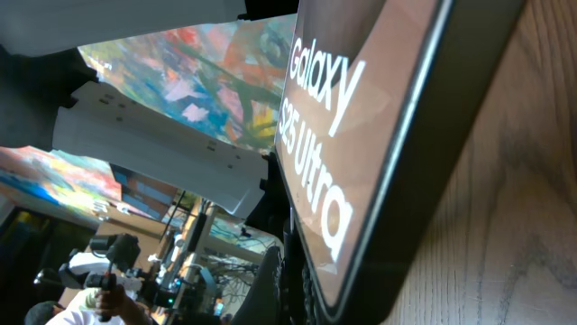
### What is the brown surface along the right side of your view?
It is a surface with a wood grain, like a wooden tabletop.

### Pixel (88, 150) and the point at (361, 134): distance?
roughly 285 mm

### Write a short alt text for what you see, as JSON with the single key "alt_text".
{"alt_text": "Tilted close-up of a dark-edged panel reading Galaxy S25 Ultra beside a wood-grain surface, with colourful artwork and equipment in the background"}

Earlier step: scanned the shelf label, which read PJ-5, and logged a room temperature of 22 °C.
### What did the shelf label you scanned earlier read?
It read PJ-5.

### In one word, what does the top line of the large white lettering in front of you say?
Galaxy

